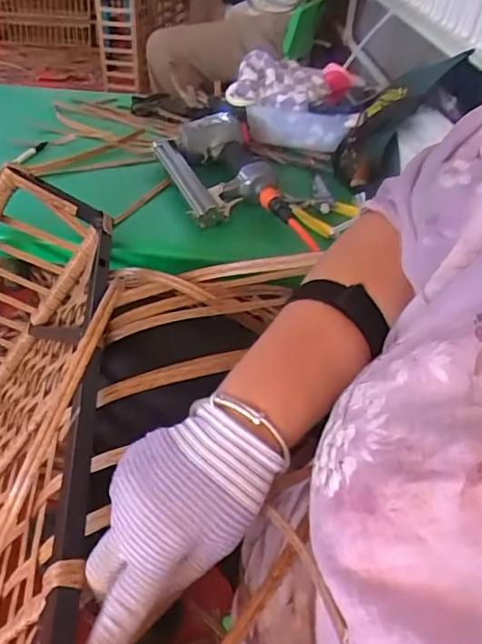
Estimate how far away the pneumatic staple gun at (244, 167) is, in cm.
70.5
